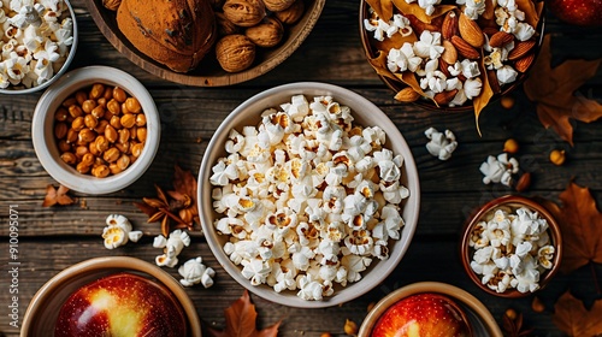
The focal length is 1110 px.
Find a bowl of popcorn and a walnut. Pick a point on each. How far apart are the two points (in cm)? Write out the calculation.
Bowl of popcorn: pixel (308, 195), depth: about 93.8 cm
Walnut: pixel (235, 52), depth: about 96.6 cm
Offset in the image plane: about 13.9 cm
Depth offset = 96.6 - 93.8 = 2.8 cm
Total distance = sqrt(offset in the image plane^2 + depth offset^2) = sqrt(13.9^2 + 2.8^2) = 14.2 cm
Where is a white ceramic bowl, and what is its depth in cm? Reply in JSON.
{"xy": [361, 118], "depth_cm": 97.3}
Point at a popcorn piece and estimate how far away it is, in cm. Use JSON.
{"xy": [118, 231], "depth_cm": 101.9}
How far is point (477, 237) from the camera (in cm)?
99.0
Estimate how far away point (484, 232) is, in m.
0.986
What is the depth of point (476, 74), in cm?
94.3
